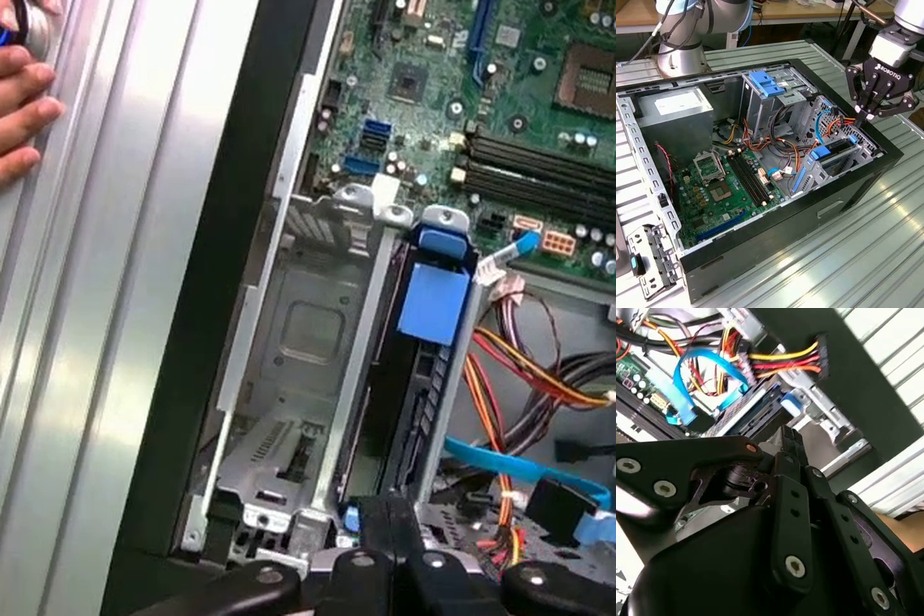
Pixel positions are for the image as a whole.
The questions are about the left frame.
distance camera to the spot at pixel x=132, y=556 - 19.6 centimeters
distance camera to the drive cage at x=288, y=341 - 36.2 centimeters
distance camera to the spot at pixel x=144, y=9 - 37.5 centimeters
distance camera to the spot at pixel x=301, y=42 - 19.0 centimeters
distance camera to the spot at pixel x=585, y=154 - 33.1 centimeters
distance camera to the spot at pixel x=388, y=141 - 34.0 centimeters
